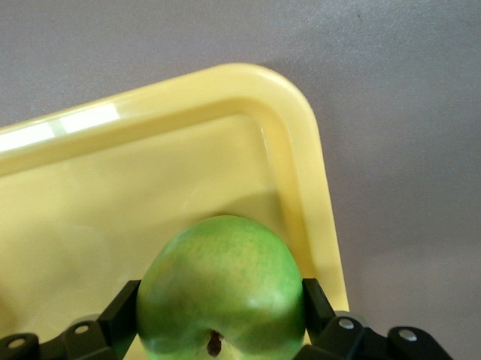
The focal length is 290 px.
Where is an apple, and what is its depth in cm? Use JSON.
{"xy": [219, 296], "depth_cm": 11.4}
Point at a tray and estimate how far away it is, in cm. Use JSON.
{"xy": [106, 176], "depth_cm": 16.6}
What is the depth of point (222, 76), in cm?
12.4
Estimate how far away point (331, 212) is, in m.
0.142
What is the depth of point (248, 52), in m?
0.147
